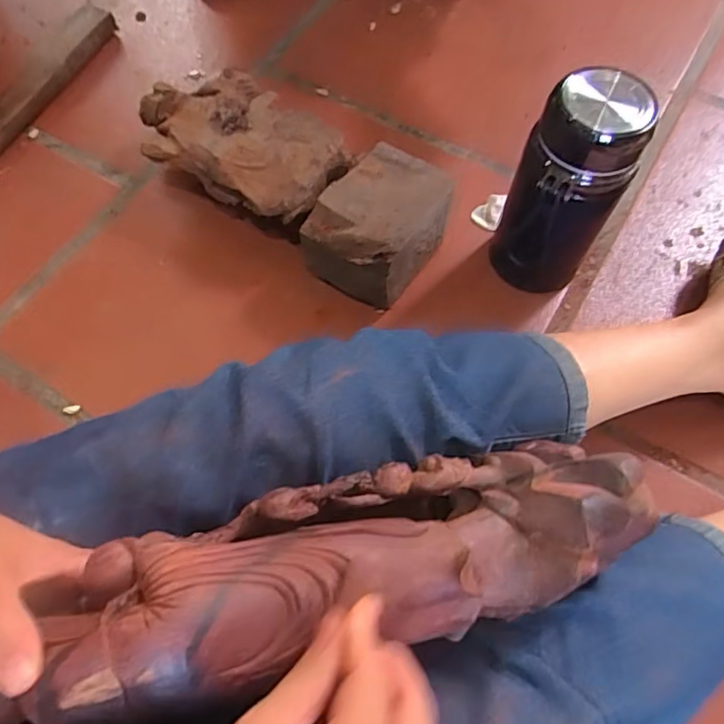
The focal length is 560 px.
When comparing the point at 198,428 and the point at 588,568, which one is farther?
the point at 198,428

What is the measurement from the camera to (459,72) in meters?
0.765

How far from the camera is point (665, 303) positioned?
609 millimetres

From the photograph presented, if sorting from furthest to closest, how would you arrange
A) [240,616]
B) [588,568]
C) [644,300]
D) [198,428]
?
[644,300] > [198,428] > [588,568] > [240,616]

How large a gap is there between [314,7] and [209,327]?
0.545 m

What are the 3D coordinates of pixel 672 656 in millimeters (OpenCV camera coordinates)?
(201, 190, 362)

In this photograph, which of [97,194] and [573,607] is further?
[97,194]

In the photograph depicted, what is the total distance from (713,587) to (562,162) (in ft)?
1.106

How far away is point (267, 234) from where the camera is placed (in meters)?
0.649

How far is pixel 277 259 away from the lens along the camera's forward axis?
63.2cm

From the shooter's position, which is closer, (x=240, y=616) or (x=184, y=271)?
(x=240, y=616)

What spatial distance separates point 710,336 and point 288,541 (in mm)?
406

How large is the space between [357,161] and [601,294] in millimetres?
301

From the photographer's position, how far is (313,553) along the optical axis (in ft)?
0.940

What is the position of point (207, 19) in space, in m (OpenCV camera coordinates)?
(-0.226, -0.501, 0.821)

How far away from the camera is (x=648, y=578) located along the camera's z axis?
384 millimetres

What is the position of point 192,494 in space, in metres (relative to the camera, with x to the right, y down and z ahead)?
(-0.100, 0.078, 0.329)

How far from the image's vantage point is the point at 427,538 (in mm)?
303

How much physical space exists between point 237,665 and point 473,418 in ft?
0.712

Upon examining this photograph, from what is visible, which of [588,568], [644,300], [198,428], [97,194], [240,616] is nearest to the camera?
[240,616]

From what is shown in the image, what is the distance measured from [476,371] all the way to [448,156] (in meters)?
0.401

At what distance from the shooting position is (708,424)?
545 millimetres

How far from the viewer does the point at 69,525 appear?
0.319 metres
